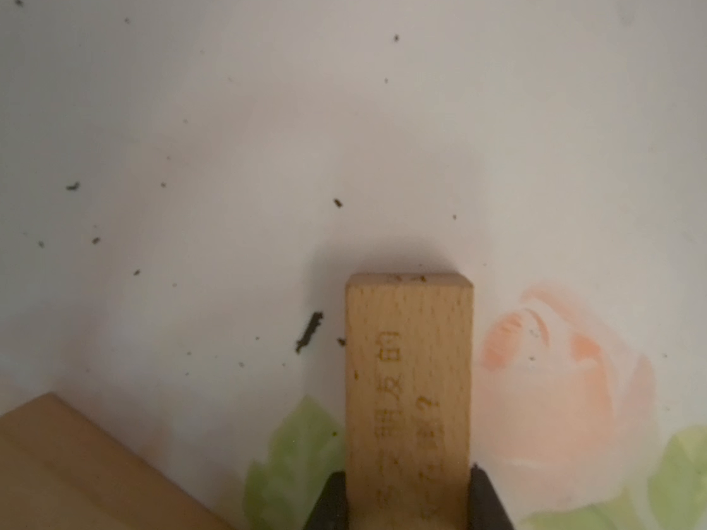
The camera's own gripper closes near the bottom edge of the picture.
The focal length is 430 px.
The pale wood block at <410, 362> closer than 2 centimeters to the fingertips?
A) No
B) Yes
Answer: A
